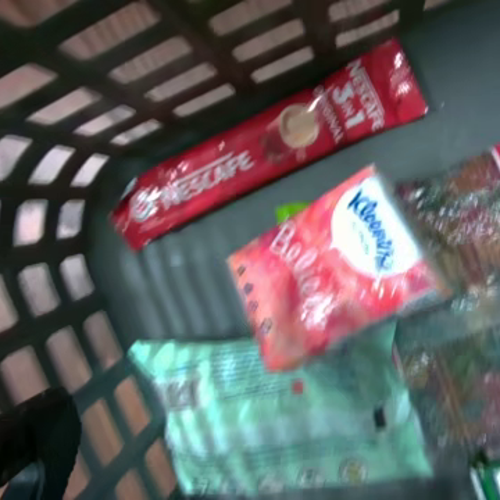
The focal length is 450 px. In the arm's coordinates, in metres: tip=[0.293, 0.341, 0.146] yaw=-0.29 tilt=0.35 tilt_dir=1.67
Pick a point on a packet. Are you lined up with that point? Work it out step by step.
Packet: at (365, 102)
Where the gripper would land: (327, 318)
Error right in the picture ≈ 0.011 m
Error up in the picture ≈ 0.086 m
Picture right, in the arm's axes = (cos(yaw), sin(yaw)) = (cos(-0.29), sin(-0.29)) = (0.958, -0.286)
Picture up, in the arm's axes = (-sin(yaw), cos(yaw)) = (0.286, 0.958)
Move = error right * picture right + error up * picture up = 0.011 * (0.958, -0.286) + 0.086 * (0.286, 0.958) = (0.035, 0.079) m
Goal = tip + move = (0.293, 0.341) + (0.035, 0.079) = (0.328, 0.420) m
Distance to move = sqrt(0.035^2 + 0.079^2) = 0.086 m
Lined up (within 0.02 m)? 0.086 >= 0.02, so no
